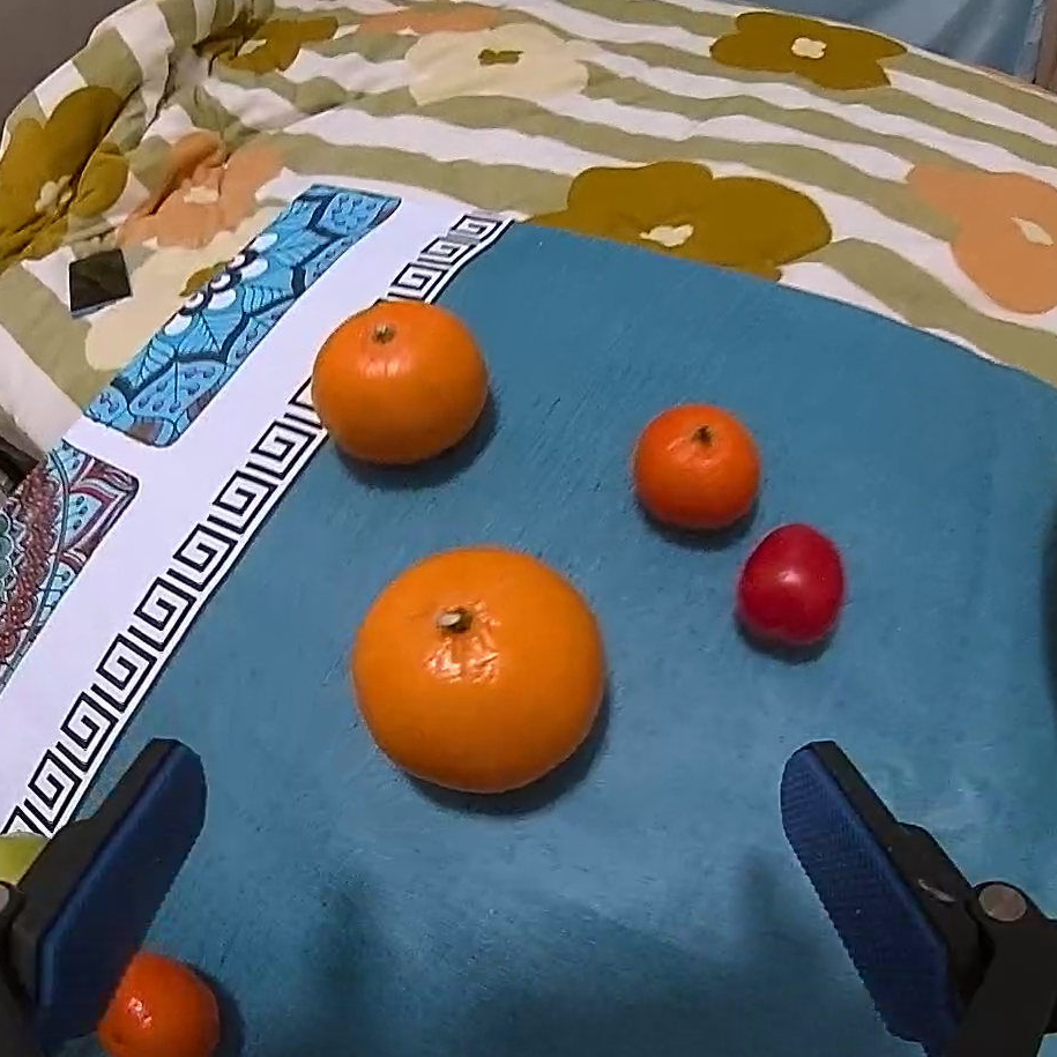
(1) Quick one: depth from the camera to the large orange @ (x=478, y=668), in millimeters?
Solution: 150 mm.
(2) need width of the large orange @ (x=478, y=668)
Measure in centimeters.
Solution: 5.8 cm.
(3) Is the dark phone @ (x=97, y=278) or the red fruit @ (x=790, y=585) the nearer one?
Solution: The red fruit.
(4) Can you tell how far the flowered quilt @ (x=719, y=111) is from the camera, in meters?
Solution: 0.687 m.
